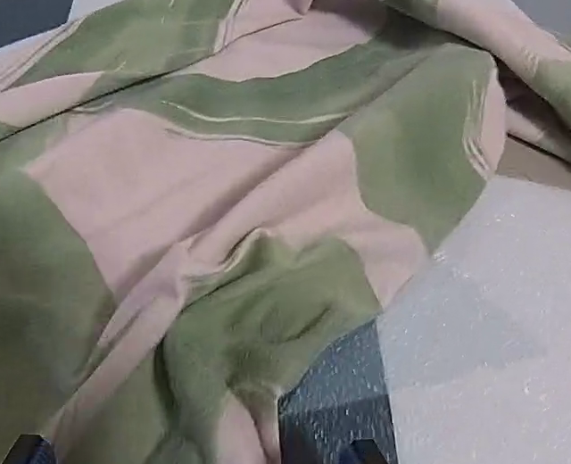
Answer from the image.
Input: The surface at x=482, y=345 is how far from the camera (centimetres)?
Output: Roughly 14.4 cm.
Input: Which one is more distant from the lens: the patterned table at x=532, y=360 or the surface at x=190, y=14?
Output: The surface at x=190, y=14.
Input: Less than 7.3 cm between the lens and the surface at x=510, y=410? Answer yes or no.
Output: No.
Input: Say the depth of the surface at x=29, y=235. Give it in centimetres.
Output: Roughly 13.3 cm.
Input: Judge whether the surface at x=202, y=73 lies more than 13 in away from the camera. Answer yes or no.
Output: No.
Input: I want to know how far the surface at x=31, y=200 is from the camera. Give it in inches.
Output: Roughly 5.4 in.
